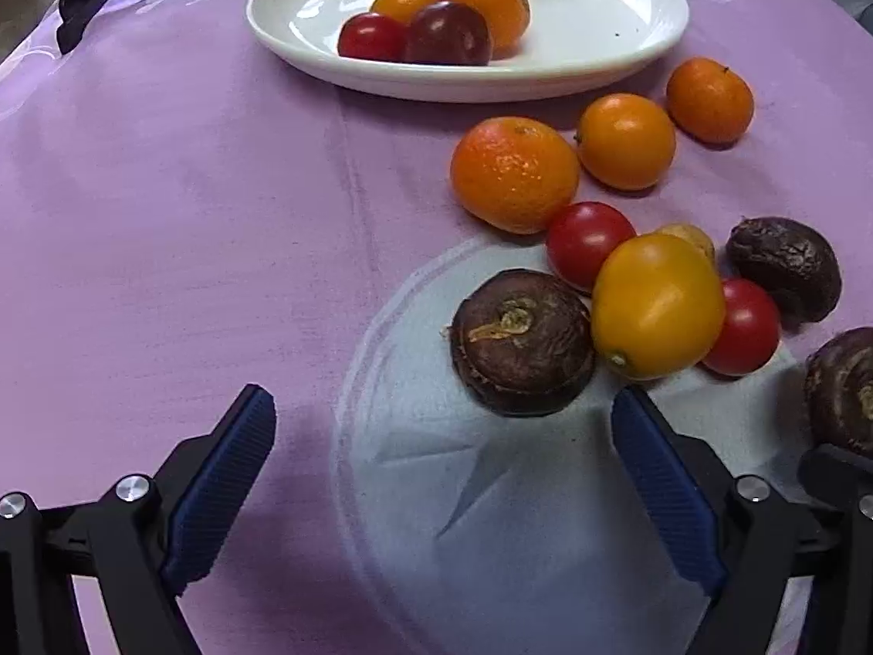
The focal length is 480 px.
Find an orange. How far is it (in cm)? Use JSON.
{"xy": [511, 170], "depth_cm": 14.4}
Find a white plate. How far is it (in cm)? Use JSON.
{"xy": [605, 13], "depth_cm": 25.1}
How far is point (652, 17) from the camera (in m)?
0.234
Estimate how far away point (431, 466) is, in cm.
12.3
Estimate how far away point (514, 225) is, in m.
0.149
